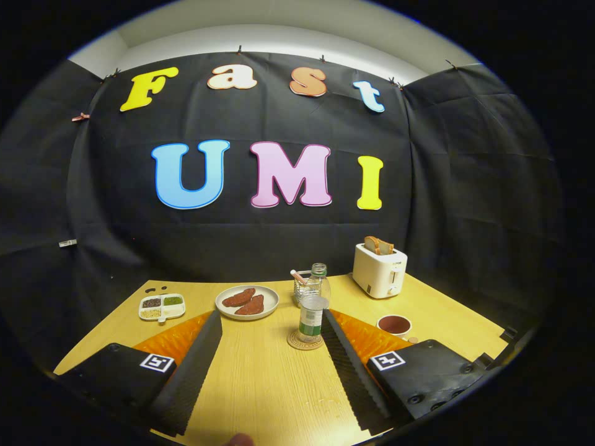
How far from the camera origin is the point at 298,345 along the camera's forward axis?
375 millimetres

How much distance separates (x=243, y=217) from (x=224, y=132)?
0.419 m

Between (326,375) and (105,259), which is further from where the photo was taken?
(105,259)

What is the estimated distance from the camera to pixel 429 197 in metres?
1.091

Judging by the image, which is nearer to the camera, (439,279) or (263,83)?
(263,83)

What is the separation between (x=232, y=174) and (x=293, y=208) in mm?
291

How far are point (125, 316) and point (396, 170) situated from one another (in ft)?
4.779

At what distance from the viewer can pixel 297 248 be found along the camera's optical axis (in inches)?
33.35

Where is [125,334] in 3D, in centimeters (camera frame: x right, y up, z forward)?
(-42.3, -32.3, 28.8)

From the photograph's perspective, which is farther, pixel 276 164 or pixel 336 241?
pixel 336 241

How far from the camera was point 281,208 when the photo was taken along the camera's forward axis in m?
0.812

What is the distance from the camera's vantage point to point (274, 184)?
80.3 centimetres

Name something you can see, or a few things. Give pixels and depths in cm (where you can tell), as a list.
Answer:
- clear plastic bottle (312, 317)
- white plate (246, 301): 58.2 cm
- wooden table (270, 384)
- divided sauce dish (161, 306): 45.0 cm
- wire holder (300, 287)
- white toaster (380, 269): 60.2 cm

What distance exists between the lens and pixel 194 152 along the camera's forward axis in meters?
0.679

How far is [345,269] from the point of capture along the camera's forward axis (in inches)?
37.15

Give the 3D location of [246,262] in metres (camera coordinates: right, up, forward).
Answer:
(-0.203, -0.184, 0.780)

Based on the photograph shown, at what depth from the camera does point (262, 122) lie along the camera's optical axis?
77.5cm

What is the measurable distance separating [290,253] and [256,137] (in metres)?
0.575
